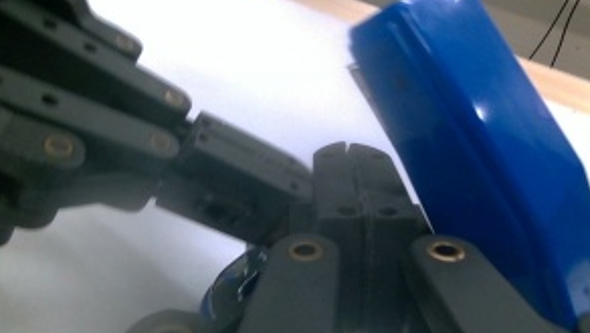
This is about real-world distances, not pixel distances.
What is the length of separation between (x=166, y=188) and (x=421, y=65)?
0.07 metres

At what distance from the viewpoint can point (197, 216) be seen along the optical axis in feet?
0.37

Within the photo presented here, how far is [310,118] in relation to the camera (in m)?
0.23

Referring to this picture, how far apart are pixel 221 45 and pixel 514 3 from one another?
1.19m

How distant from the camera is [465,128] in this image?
0.217ft

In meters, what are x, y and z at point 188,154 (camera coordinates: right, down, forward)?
(-0.025, -0.003, 0.105)

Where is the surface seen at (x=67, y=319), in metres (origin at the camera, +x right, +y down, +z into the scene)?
(-0.071, 0.048, 0.141)

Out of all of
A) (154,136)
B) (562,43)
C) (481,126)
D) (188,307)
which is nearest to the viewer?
(481,126)

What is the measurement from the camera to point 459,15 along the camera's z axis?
0.237 feet

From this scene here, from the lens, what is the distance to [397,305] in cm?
6.9

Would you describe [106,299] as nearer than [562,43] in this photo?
Yes

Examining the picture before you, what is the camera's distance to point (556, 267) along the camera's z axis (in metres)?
0.07

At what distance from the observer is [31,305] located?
0.472 feet

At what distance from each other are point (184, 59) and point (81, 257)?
0.15 metres

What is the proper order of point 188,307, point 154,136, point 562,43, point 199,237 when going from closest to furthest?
1. point 154,136
2. point 188,307
3. point 199,237
4. point 562,43

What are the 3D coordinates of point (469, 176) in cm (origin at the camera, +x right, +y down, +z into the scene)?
(2.7, 0.2, 6.7)

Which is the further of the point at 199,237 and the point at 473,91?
the point at 199,237

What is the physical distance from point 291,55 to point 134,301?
188mm

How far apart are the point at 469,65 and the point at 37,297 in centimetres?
14.8

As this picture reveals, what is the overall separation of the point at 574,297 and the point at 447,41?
0.04 metres

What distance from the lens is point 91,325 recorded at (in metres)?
0.14

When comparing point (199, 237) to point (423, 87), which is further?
point (199, 237)

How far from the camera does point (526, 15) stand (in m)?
1.19
